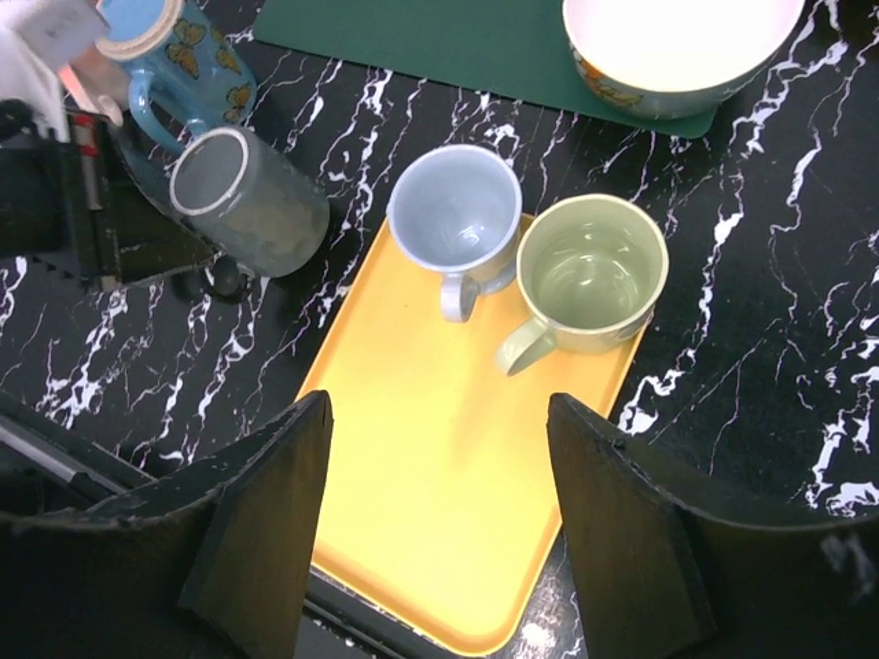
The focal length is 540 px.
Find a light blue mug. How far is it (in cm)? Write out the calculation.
Location: (453, 221)
Edges: (421, 157), (505, 284)
Size in pixels = √((505 - 421)² + (284 - 157)²) = 152 px
Real size ≈ 10.7 cm
Distance = focal length × real size / size in pixels = 540 × 10.7 / 152 = 38.0 cm
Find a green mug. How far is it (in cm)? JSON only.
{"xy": [594, 275], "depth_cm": 39.7}
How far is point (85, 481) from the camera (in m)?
0.461
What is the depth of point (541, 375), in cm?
39.6
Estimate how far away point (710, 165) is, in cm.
40.5
